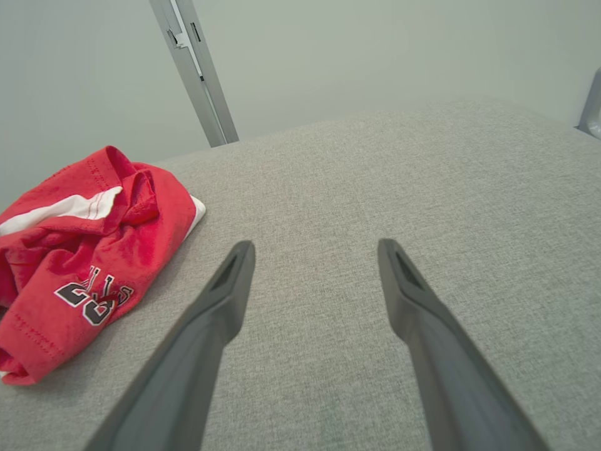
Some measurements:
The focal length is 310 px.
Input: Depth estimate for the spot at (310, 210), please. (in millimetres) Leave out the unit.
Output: 259
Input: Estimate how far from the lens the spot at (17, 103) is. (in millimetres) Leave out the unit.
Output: 584
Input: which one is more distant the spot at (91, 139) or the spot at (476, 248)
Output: spot at (91, 139)
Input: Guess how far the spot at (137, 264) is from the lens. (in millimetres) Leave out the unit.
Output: 213
